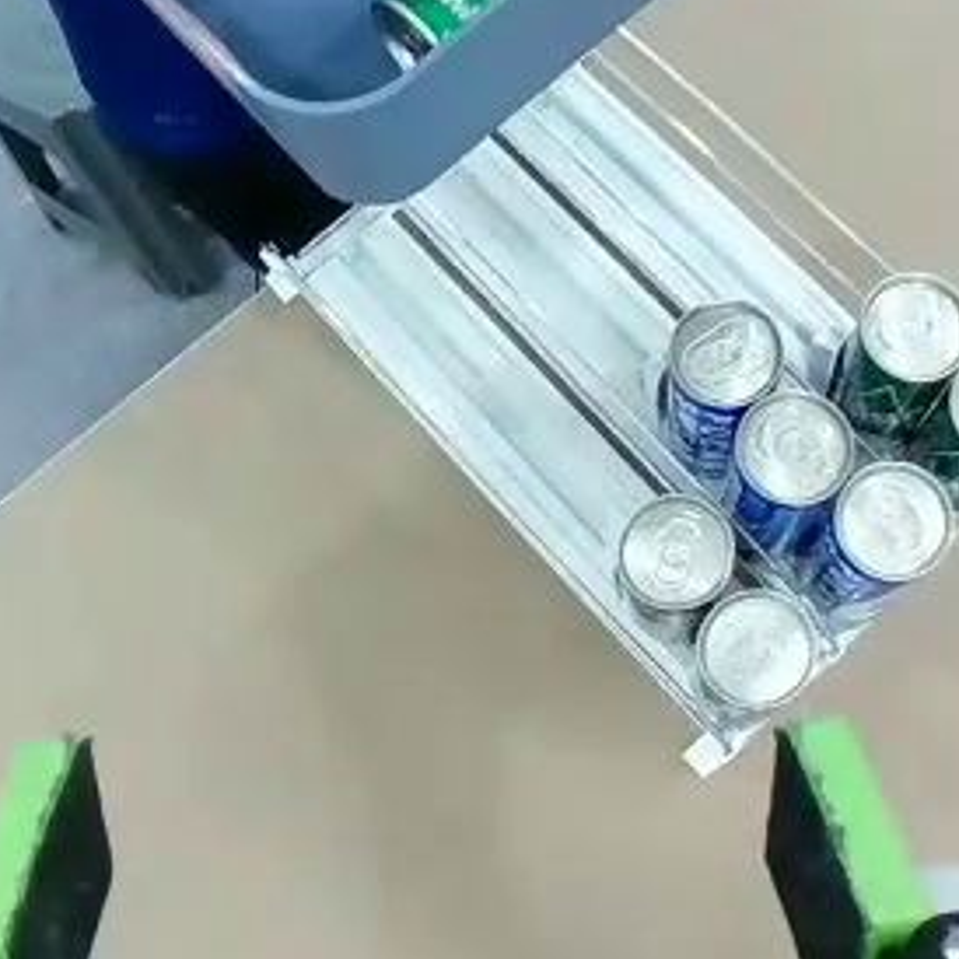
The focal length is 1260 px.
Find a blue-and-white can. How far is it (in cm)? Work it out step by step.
Pixel: (789, 463)
Endpoints: (736, 449), (835, 495)
Apparent size = √((835 − 736)² + (495 − 449)²) = 109 px
Physical size ≈ 4.7 cm
Depth = focal length × physical size / apparent size = 1260 × 4.7 / 109 = 54.3 cm
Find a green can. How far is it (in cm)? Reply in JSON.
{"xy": [453, 1], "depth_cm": 43.7}
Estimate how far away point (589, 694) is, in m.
0.646
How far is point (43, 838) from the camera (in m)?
0.121
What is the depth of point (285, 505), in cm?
70.5
